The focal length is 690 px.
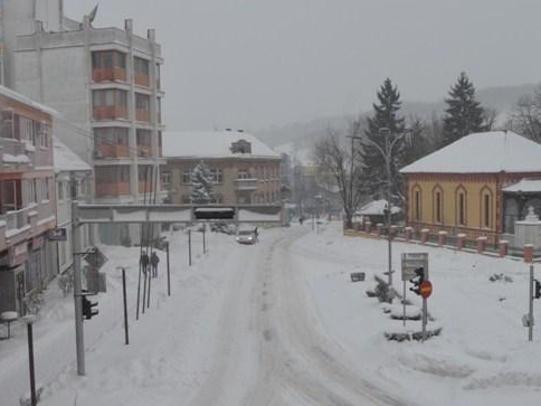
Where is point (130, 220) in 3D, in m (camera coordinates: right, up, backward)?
(-4.35, -0.55, -21.50)

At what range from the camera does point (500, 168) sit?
43948 millimetres

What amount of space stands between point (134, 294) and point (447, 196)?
26267 mm

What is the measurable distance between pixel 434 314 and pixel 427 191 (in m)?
28.9

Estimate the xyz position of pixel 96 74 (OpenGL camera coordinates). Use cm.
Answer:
(-1238, 915, -4936)

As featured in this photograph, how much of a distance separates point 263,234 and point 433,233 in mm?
19095

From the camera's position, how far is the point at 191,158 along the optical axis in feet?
241

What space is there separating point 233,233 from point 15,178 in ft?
113

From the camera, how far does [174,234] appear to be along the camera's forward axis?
5803 centimetres

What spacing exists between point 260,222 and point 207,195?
4574cm

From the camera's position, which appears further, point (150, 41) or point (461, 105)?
point (461, 105)

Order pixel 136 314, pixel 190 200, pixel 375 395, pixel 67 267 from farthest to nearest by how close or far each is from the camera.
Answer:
pixel 190 200 → pixel 67 267 → pixel 136 314 → pixel 375 395

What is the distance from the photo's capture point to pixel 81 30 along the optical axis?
4976 centimetres

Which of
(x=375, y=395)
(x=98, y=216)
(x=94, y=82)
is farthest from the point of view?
(x=94, y=82)

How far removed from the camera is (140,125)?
52.3 metres

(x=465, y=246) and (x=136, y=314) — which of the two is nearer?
(x=136, y=314)

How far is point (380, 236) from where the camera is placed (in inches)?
2042

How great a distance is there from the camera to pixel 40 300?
1161 inches

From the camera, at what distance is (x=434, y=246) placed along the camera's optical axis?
4563 cm

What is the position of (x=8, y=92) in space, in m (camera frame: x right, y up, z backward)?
(-8.99, 3.79, -23.79)

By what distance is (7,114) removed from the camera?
84.0 feet

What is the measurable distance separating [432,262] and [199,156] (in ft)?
127

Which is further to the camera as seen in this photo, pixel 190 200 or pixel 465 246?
pixel 190 200
